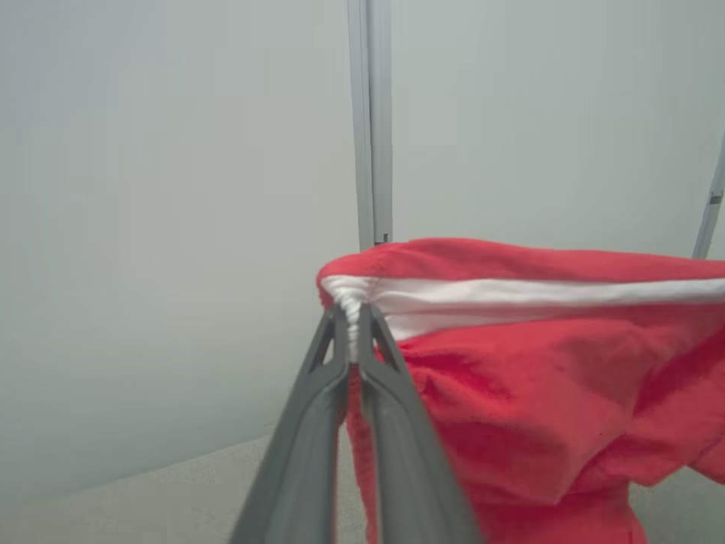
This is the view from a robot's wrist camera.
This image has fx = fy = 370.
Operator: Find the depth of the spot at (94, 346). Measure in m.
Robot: 0.544 metres
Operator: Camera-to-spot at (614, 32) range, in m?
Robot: 0.723 metres
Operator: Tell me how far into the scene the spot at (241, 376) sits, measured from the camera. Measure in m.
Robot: 0.652 metres
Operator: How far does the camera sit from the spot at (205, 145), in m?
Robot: 0.530 metres
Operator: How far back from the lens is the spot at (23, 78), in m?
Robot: 0.429 metres
